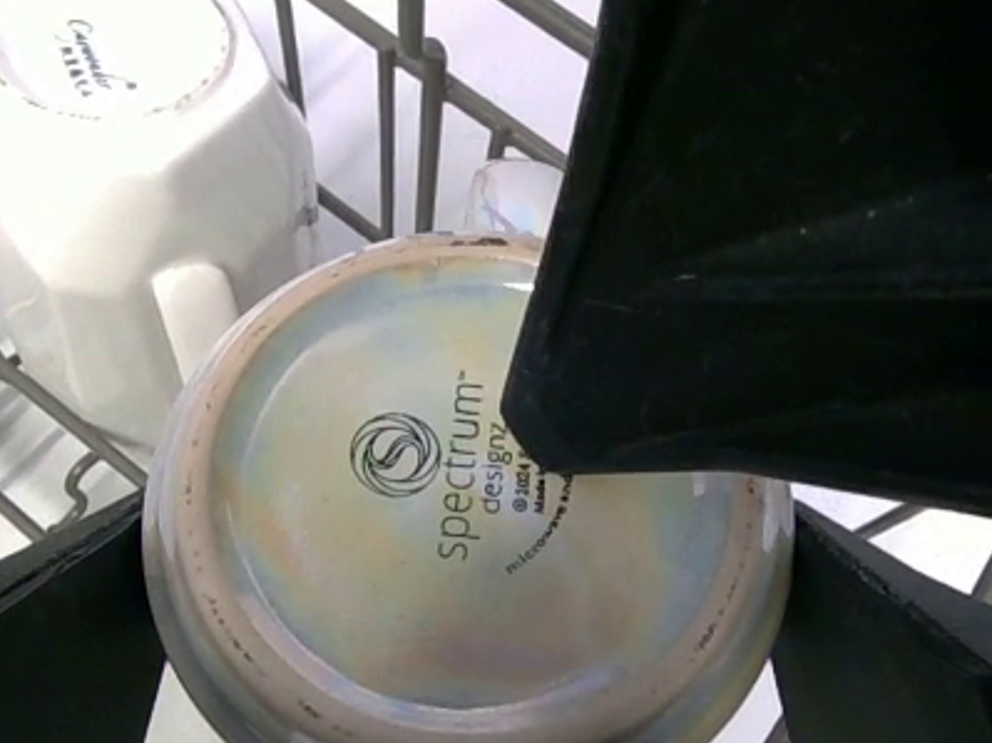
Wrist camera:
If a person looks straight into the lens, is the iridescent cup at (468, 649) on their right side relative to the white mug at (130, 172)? no
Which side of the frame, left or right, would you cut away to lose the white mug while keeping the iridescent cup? left
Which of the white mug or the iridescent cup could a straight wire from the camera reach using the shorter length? the iridescent cup
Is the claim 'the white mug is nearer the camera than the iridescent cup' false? yes
